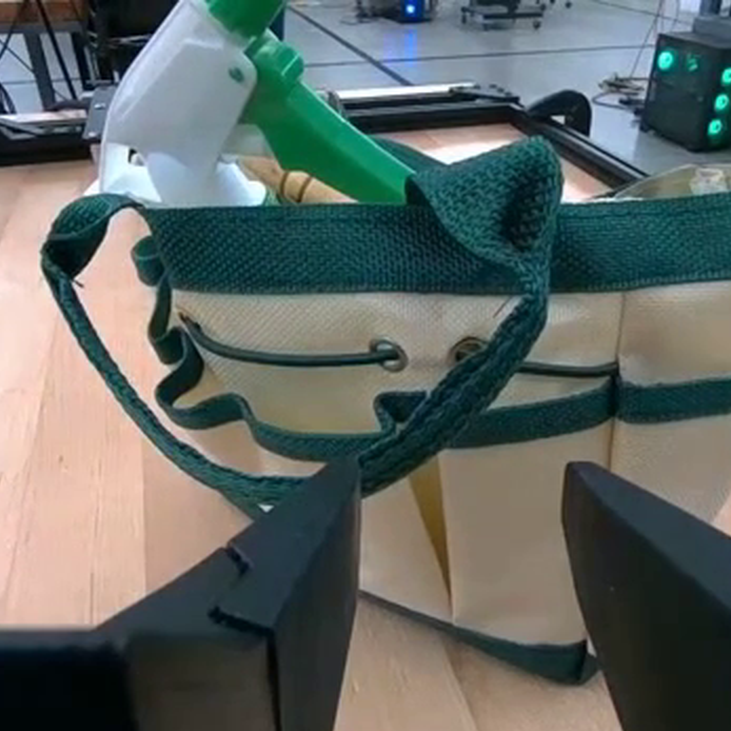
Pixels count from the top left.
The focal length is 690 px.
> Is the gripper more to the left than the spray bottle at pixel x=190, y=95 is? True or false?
false
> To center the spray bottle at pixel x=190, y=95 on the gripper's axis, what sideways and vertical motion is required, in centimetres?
It's 6.2cm left and 6.2cm up in the gripper's frame.
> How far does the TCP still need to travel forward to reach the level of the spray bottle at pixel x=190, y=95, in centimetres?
About 7.8cm along the axis.
